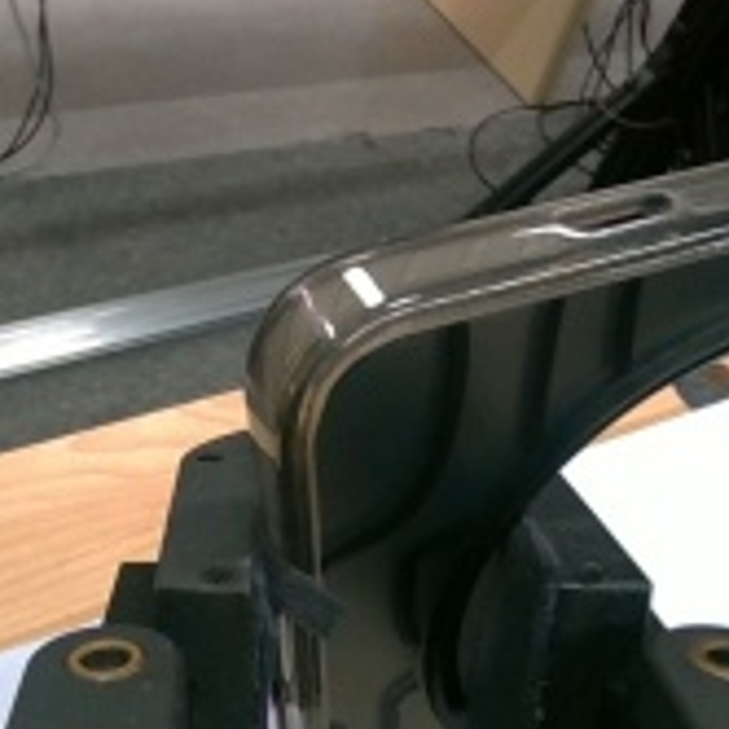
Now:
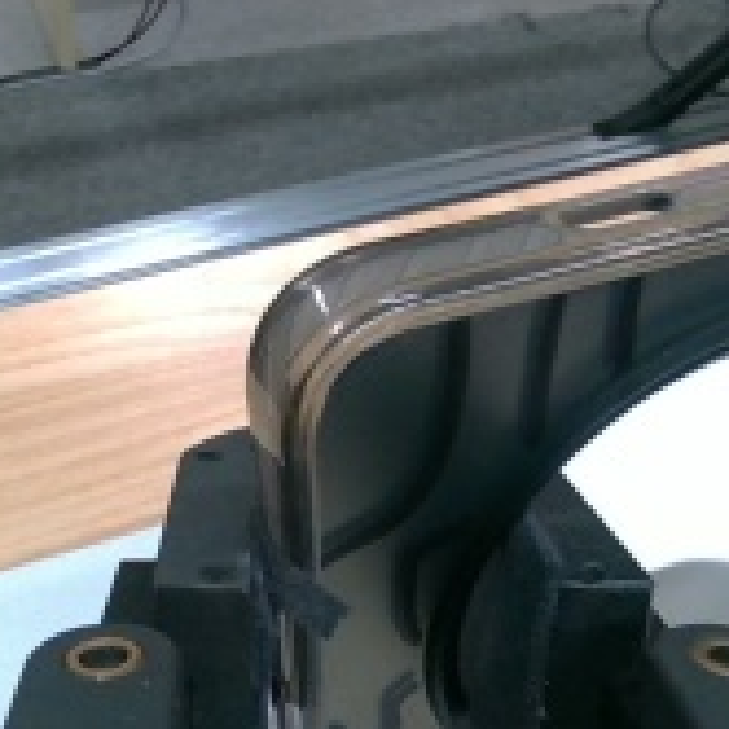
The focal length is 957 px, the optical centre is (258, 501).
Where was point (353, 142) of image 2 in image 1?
[215, 249]
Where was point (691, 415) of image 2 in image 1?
hidden
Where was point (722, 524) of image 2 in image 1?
hidden
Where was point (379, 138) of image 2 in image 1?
[239, 245]
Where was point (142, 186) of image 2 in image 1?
[22, 289]
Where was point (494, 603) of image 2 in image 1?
on the gripper
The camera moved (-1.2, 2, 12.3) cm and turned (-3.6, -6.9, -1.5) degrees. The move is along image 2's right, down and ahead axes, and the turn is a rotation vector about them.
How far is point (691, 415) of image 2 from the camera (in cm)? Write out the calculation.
Same point in image 1: hidden, so can't triangulate
Depth by eye ≈ 27.7 cm
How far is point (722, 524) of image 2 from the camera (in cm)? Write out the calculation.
Same point in image 1: hidden, so can't triangulate
Depth by eye ≈ 25.7 cm
